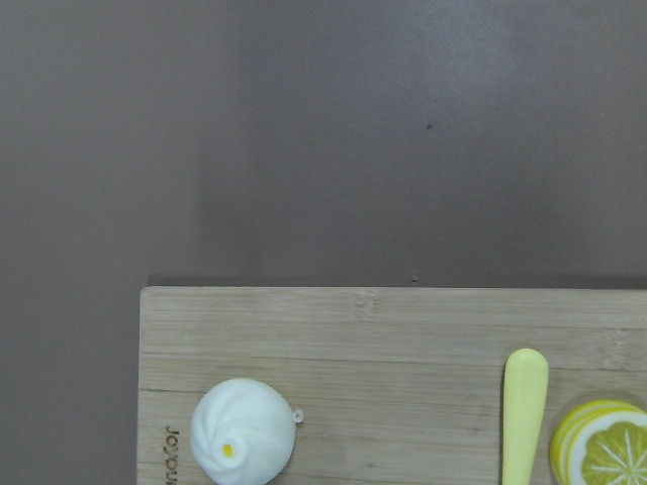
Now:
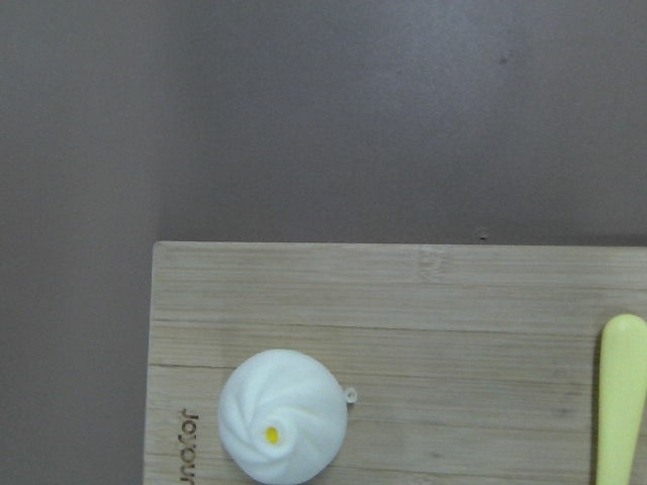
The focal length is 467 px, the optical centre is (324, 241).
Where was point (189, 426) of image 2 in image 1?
[172, 440]
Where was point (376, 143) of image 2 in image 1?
[324, 200]
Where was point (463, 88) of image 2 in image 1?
[396, 151]
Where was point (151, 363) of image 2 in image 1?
[140, 388]
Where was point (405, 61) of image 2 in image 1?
[347, 129]
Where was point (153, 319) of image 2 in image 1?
[141, 352]
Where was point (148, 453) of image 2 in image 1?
[139, 461]
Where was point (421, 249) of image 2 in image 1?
[356, 292]
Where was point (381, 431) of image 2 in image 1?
[326, 445]
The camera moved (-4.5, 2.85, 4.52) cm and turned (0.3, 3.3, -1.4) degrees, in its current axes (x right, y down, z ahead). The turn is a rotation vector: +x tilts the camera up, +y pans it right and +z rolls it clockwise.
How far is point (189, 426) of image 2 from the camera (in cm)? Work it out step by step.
Same point in image 1: (172, 440)
Lens distortion: small
Corrected for the turn = (172, 440) rotated by (-0.3, -3.3, 1.4) degrees = (136, 443)
Shift in x = 136 - 189 = -53 px
Pixels from centre = 136 - 324 = -188 px
Depth = (focal length · move right - pixels from centre · move ahead) / shift = (467 · (-4.5) - (-188) · 4.52) / (-53) = (-2101.5 - (-849.76)) / (-53) = -1251.74 / (-53) = 23.6 cm
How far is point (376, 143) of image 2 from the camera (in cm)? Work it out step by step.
Same point in image 1: (324, 200)
Lens distortion: small
Corrected for the turn = (324, 200) rotated by (-0.3, -3.3, 1.4) degrees = (298, 202)
Shift in x = 298 - 376 = -78 px
Pixels from centre = 298 - 324 = -26 px
Depth = (focal length · move right - pixels from centre · move ahead) / shift = (467 · (-4.5) - (-26) · 4.52) / (-78) = (-2101.5 - (-117.52)) / (-78) = -1983.98 / (-78) = 25.4 cm
